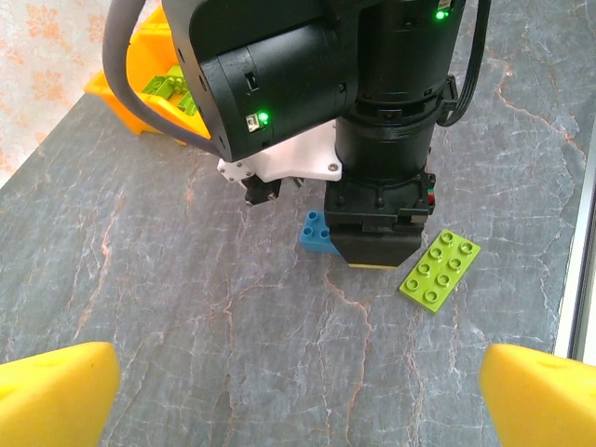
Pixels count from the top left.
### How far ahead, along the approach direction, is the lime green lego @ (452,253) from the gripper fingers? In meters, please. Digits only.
0.178

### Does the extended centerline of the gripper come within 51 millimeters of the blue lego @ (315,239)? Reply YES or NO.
NO

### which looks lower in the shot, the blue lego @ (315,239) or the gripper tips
the gripper tips

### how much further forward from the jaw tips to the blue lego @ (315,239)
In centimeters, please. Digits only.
20.4

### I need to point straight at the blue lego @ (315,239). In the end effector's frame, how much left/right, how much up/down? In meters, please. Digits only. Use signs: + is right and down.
0.014, 0.075

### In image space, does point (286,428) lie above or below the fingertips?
below

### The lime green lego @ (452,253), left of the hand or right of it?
right

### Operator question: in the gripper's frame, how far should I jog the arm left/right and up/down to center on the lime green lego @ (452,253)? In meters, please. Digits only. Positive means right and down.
0.119, 0.072

